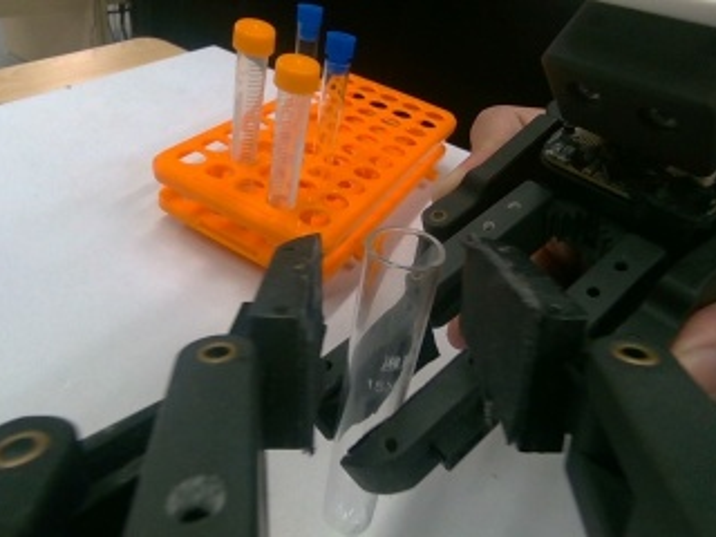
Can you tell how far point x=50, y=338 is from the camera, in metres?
0.232 metres from the camera.

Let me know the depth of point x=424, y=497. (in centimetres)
Close to 21.6 centimetres.

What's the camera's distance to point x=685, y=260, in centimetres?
Looks like 11.0 centimetres.

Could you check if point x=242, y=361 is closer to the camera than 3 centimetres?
no

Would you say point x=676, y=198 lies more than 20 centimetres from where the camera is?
no

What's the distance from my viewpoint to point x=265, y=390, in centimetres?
Looks like 7.6 centimetres.

